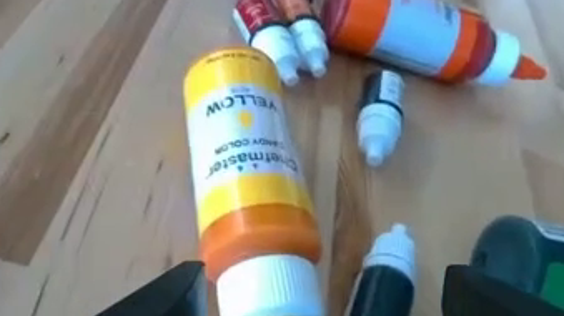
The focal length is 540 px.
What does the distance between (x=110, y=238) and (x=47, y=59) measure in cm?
8.1

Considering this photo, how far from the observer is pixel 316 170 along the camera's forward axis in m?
0.213

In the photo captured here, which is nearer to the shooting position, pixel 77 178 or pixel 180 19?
pixel 77 178

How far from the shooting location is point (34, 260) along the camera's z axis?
0.150 m

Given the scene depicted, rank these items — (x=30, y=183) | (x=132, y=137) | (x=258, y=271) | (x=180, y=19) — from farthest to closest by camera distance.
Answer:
1. (x=180, y=19)
2. (x=132, y=137)
3. (x=30, y=183)
4. (x=258, y=271)

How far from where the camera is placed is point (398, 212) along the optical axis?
0.213m

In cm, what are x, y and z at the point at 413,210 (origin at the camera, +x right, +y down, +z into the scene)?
(5.3, 2.1, 21.7)

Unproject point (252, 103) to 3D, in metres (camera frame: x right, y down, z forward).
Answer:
(-0.009, -0.017, 0.170)

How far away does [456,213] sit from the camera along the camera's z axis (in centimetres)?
22.5

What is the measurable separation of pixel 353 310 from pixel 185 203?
0.065 meters

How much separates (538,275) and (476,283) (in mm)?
87

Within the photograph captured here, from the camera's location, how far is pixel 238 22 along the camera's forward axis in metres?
0.243

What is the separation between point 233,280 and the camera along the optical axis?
5.40 inches

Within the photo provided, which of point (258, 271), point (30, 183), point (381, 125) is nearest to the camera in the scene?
point (258, 271)

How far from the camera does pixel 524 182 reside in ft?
0.840

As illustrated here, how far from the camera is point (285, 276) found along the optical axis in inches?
5.39

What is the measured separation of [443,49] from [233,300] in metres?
0.175

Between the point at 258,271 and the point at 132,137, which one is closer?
the point at 258,271

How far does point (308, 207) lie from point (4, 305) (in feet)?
0.282

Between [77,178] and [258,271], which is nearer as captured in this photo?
[258,271]

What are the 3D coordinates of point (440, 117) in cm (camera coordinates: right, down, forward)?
(7.8, -2.0, 26.7)

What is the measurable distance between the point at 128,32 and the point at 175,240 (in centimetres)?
10.2

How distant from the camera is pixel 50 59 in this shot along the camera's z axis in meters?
0.203
